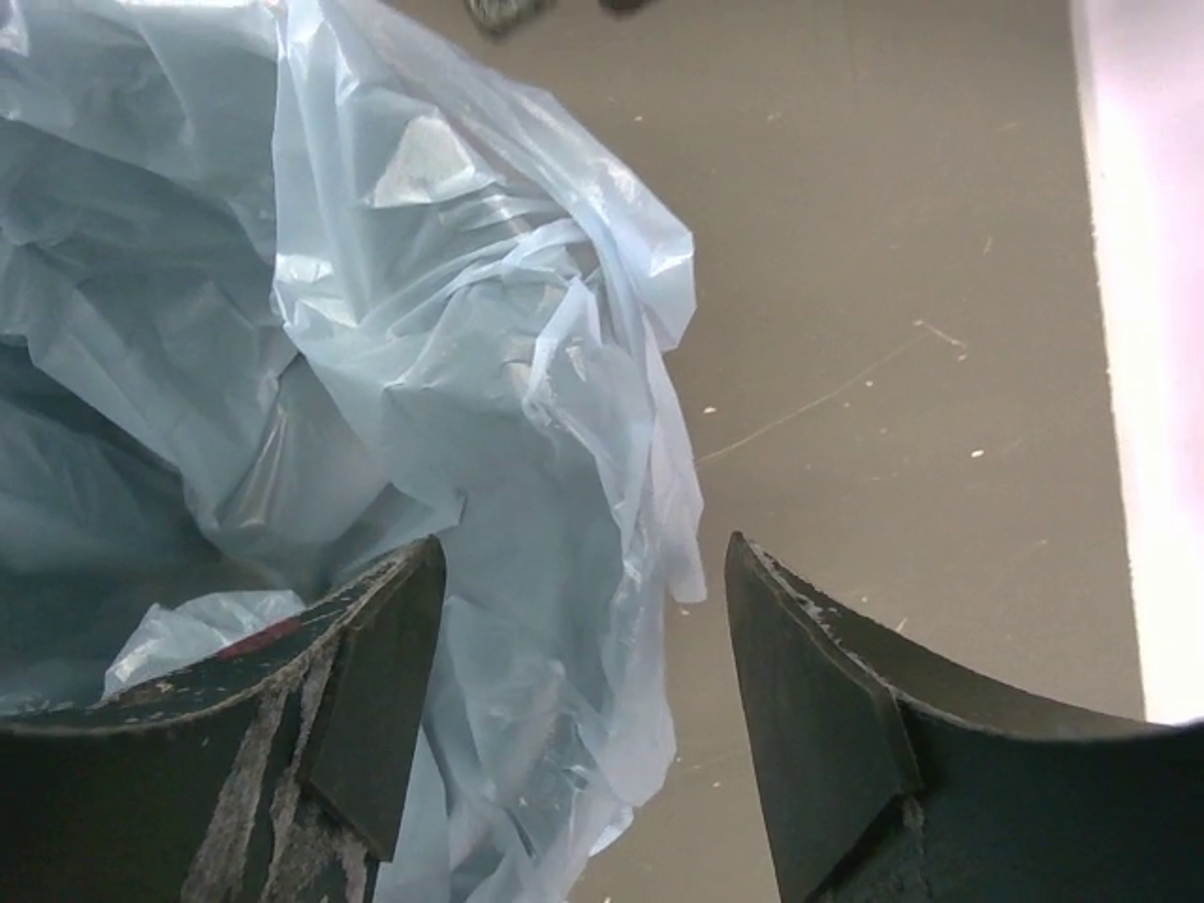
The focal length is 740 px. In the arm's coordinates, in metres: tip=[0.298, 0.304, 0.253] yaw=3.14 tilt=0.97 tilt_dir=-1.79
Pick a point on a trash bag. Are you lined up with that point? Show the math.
Trash bag: pixel (341, 305)
Spot straight below the gripper: (448, 525)
Offset right in the image: about -0.048 m
Offset up in the image: about 0.054 m
Image right, in the arm's axes = (cos(yaw), sin(yaw)) = (cos(3.14), sin(3.14)) = (-1.000, 0.002)
Image up, in the arm's axes = (-sin(yaw), cos(yaw)) = (-0.002, -1.000)
Move = offset right * image right + offset up * image up = -0.048 * (-1.000, 0.002) + 0.054 * (-0.002, -1.000) = (0.048, -0.054) m
Goal = tip + move = (0.298, 0.304) + (0.048, -0.054) = (0.346, 0.250) m
Length of the move = sqrt(0.048^2 + (-0.054)^2) = 0.072 m
Lined up (within 0.02 m)? 0.072 >= 0.02, so no
